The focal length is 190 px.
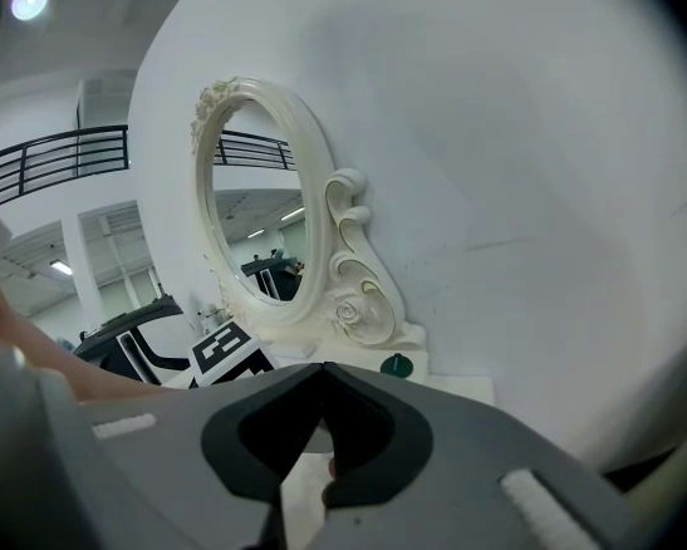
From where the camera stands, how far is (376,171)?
0.276 m

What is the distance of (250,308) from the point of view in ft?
1.791

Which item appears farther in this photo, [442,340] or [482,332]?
[442,340]

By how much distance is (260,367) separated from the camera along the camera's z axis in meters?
0.144

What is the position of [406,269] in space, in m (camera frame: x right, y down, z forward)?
(0.107, -0.010, 0.319)

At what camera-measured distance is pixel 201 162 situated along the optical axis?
466mm

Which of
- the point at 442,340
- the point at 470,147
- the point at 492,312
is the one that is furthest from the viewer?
the point at 442,340

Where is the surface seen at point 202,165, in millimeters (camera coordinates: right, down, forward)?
(-455, -367, 474)

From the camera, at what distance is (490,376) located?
0.970 feet

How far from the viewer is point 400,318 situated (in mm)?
320

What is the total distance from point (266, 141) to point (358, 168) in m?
0.258

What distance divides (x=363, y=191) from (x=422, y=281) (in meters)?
0.180

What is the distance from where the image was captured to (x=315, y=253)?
34.6 centimetres

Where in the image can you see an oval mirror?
(256, 210)

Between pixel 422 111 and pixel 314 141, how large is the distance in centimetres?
17.3

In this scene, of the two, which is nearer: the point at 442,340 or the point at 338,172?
the point at 338,172

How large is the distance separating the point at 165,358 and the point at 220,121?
102.6 centimetres

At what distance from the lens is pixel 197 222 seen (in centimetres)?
54.5
